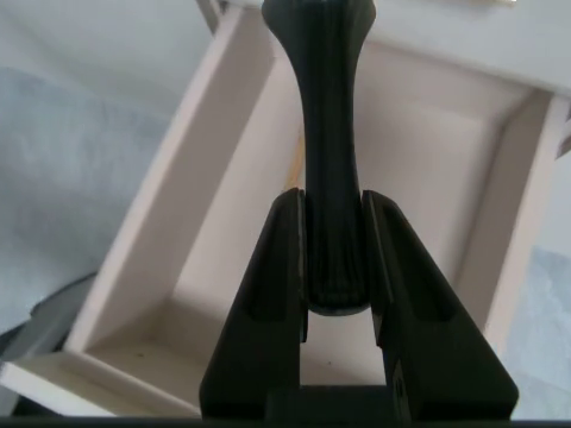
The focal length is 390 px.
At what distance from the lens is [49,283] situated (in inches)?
38.21

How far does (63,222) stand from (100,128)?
0.27 meters

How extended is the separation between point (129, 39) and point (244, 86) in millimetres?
173

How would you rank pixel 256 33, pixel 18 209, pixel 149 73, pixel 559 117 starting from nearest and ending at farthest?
1. pixel 559 117
2. pixel 256 33
3. pixel 149 73
4. pixel 18 209

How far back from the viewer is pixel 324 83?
0.15m

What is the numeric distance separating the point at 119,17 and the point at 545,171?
1.585 feet

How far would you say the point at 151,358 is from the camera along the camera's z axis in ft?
1.40

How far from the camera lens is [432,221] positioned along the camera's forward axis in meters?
0.48

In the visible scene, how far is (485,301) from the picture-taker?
345 mm

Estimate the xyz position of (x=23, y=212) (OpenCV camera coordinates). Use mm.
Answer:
(-685, -4, 1043)

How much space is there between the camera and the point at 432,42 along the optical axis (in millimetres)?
294

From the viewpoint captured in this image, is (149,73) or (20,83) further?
(20,83)

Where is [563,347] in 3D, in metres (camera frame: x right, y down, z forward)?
(0.559, 0.270, 0.753)

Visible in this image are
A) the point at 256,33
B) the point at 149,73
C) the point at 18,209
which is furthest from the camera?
the point at 18,209

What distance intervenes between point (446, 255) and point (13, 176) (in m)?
1.12

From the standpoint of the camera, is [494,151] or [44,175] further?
[44,175]

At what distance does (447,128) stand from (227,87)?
0.27 meters

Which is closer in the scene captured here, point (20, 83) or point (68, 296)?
point (68, 296)

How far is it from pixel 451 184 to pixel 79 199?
0.93 metres

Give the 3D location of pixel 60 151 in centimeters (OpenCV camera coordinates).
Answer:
(-61.5, -17.0, 108.6)

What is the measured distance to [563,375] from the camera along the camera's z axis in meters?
0.75

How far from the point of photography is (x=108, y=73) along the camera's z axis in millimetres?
680

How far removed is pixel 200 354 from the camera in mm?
482
